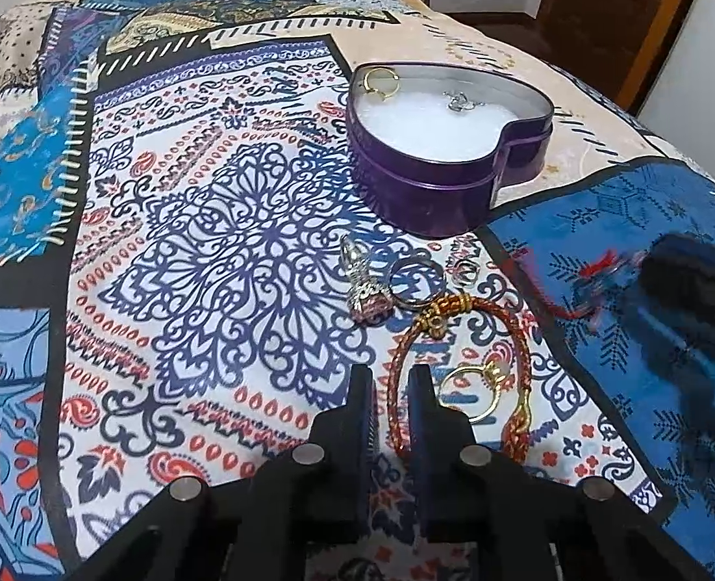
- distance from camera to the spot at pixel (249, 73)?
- About 0.220 meters from the camera.
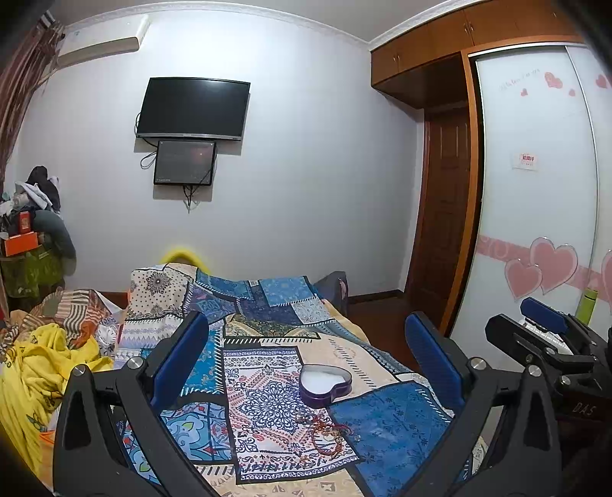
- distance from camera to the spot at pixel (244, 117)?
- About 1.339 meters from the camera.
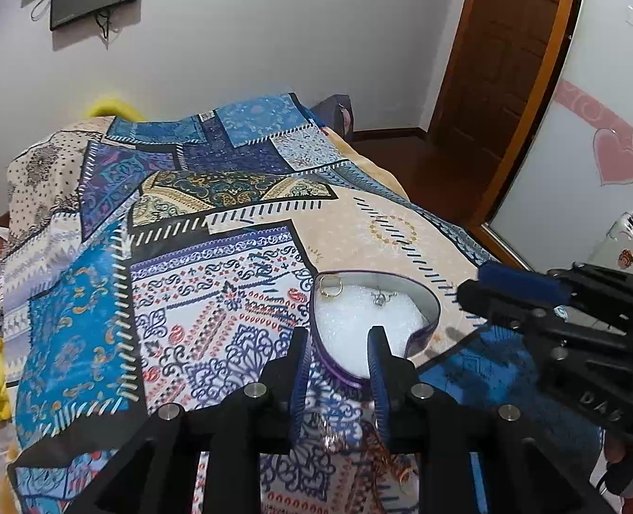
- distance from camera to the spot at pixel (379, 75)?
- About 1.503 meters from the camera.
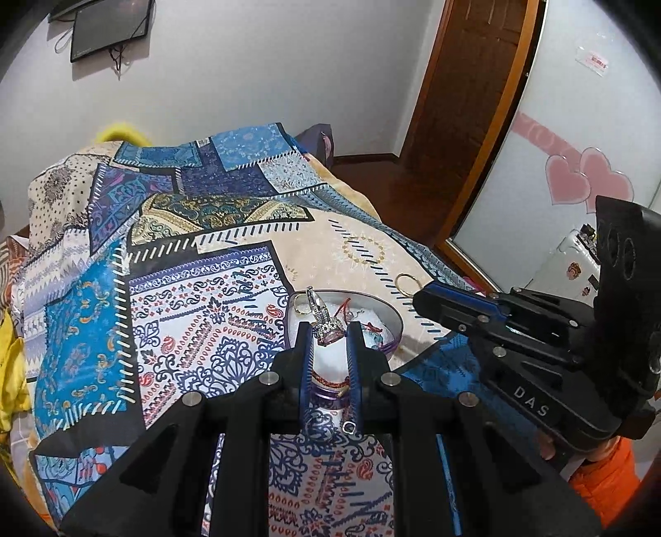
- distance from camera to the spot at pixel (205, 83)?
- About 0.896 meters from the camera.
